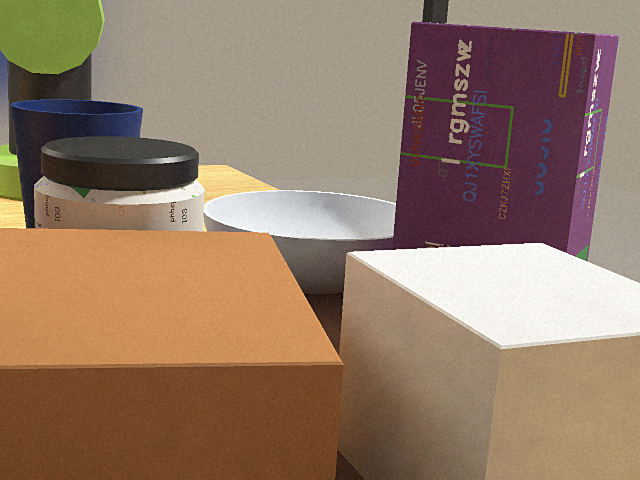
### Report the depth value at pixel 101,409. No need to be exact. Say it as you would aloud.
Twenty-six centimetres.

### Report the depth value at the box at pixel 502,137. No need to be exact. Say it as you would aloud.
Forty-six centimetres.

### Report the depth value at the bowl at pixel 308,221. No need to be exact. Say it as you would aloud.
Sixty-six centimetres.

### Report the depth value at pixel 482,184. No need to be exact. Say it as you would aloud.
Forty-seven centimetres.

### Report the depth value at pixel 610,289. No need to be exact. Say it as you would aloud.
Thirty-two centimetres.

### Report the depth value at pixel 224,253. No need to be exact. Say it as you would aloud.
Thirty-eight centimetres.

